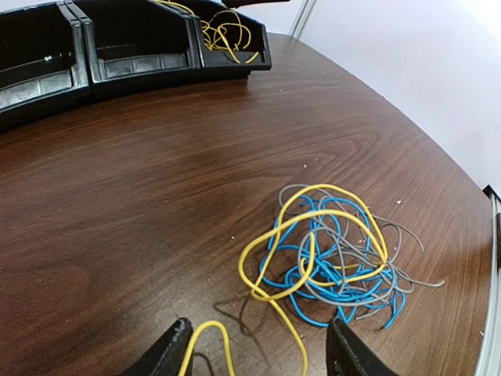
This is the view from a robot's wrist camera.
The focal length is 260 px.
### Please say if the black three-section bin seen at (x=131, y=51) is on the left or right of the tool. Reply in plain English.
Left, that's it.

### To point directly at the black three-section bin seen at (x=131, y=51), which way does the arm need to shift in the wrist camera view, upward or downward? Reply in plain English.
I'd say up.

### How far to go forward till I'm level with the black three-section bin seen at (x=131, y=51)? Reply in plain English.
0.291 m from the fingertips.

